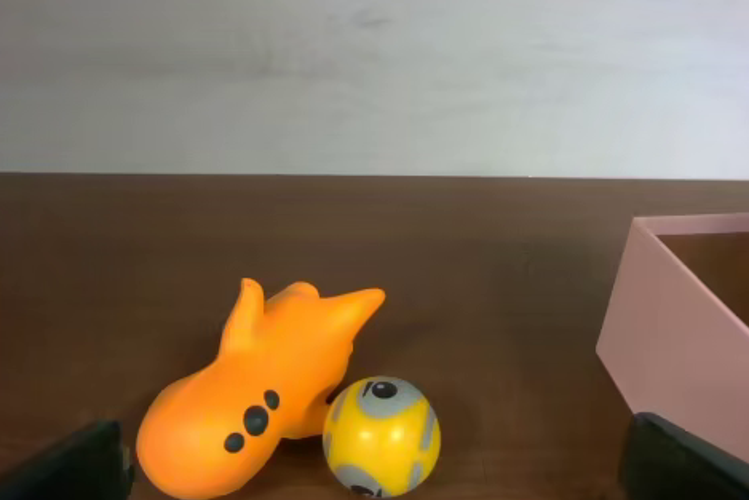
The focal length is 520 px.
Does the yellow ball measure less than 3 centimetres from side to side? Answer yes or no. no
Work out how far the orange toy is from the camera's viewpoint. No need to be exact. Spell it out. twenty-five centimetres
What distance is the yellow ball from the camera at? No need to be exact. Spell it out. twenty-three centimetres
